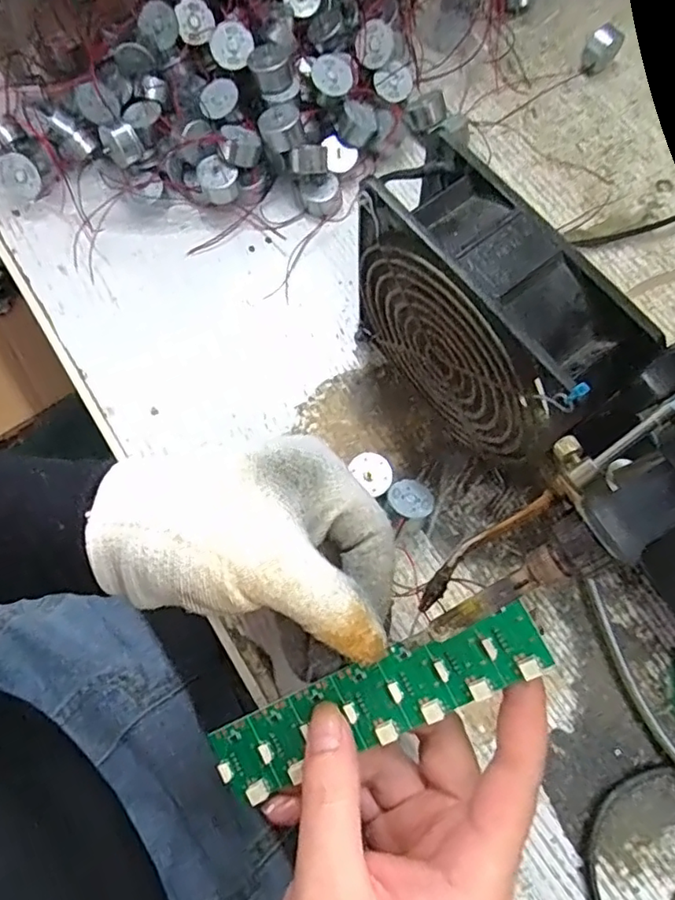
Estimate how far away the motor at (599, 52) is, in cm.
37.9
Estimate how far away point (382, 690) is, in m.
0.223
